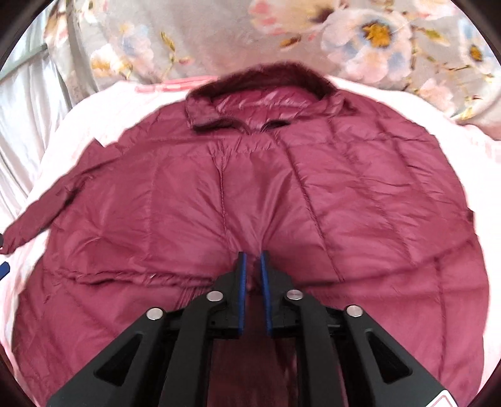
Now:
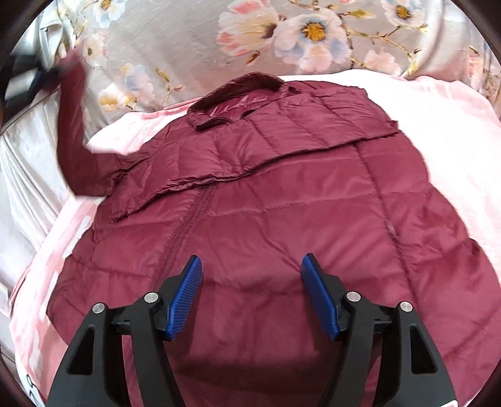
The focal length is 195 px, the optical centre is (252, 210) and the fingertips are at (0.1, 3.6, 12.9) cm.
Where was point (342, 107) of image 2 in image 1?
[421, 168]
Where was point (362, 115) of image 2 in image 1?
[444, 192]
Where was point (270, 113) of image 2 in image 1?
[316, 138]
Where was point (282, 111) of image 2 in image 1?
[338, 142]
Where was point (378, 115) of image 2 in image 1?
[458, 196]
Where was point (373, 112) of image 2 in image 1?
[454, 188]
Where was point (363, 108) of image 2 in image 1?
[445, 180]
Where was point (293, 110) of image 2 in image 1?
[355, 148]
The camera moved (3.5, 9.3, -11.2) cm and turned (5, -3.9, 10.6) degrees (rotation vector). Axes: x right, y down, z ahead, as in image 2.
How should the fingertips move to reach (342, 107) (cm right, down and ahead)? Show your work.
Same point in image 1: (421, 168)
Lens distortion: too large to triangulate
Estimated depth: about 24.4 cm
Right of the camera: about 13.8 cm
Down from the camera: about -15.6 cm
Offset = (right, down, depth) - fingertips = (13.8, -15.6, 24.4) - (0.1, 3.6, 12.9) = (13.7, -19.2, 11.5) cm
Between the fingers? no
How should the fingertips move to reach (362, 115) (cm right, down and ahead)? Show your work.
Same point in image 1: (444, 192)
Lens distortion: too large to triangulate
Estimated depth: about 22.2 cm
Right of the camera: about 15.9 cm
Down from the camera: about -13.7 cm
Offset = (right, down, depth) - fingertips = (15.9, -13.7, 22.2) - (0.1, 3.6, 12.9) = (15.8, -17.3, 9.3) cm
Between the fingers? no
